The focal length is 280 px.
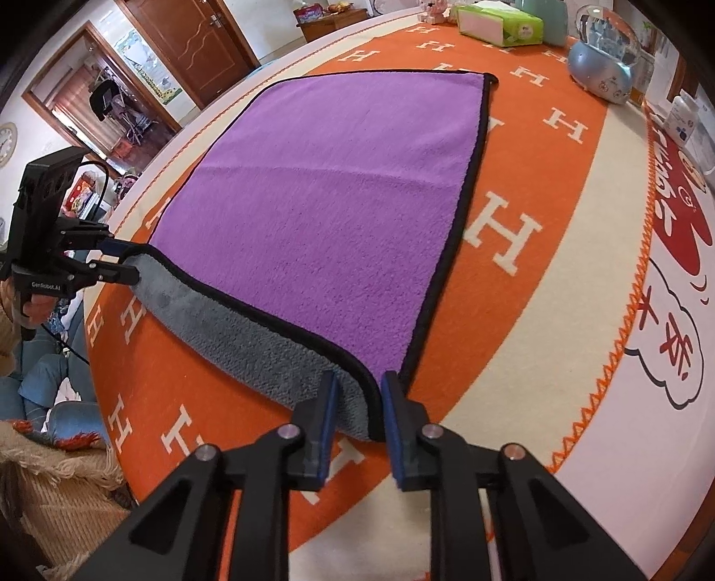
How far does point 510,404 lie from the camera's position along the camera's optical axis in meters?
0.120

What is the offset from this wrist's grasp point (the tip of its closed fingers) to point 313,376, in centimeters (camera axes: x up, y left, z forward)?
(0.3, 2.3, 0.1)

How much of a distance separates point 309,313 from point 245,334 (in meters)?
0.040

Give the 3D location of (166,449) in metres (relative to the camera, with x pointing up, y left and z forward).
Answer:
(-0.113, 0.153, 0.155)

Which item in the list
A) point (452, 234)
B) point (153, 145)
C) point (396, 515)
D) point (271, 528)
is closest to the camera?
point (271, 528)

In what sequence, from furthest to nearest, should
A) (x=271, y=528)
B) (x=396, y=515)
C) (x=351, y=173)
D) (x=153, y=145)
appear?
(x=153, y=145), (x=351, y=173), (x=396, y=515), (x=271, y=528)

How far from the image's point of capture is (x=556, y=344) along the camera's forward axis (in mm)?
122

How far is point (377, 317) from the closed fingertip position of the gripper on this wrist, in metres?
0.037

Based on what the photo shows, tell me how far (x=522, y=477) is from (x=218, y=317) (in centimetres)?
17.1

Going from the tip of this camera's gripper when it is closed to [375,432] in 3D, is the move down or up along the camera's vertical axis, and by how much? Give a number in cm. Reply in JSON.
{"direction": "down", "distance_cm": 2.0}

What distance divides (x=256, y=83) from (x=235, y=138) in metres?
0.193

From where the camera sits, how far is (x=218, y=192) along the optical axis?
21.6 centimetres

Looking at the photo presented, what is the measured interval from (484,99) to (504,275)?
0.590ft

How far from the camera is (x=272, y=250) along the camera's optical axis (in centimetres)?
17.6

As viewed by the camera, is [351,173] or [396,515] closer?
[396,515]

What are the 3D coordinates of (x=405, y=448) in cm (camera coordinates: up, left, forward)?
(-4.0, -1.3, 7.0)

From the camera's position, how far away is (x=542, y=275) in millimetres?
135

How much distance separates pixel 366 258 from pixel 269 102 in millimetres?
275

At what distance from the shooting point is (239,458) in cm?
6.5

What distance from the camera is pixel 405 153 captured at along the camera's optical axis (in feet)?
0.581

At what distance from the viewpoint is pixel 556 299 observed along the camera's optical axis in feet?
0.422

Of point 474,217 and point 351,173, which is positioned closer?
point 474,217

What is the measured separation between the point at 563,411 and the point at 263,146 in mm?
316

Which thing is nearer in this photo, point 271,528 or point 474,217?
point 271,528

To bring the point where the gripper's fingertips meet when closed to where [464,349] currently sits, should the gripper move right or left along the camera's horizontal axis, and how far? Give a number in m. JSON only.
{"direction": "right", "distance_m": 0.054}

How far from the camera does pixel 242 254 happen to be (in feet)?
0.598

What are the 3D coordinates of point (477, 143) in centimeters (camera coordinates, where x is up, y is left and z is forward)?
(12.5, -9.0, 16.6)
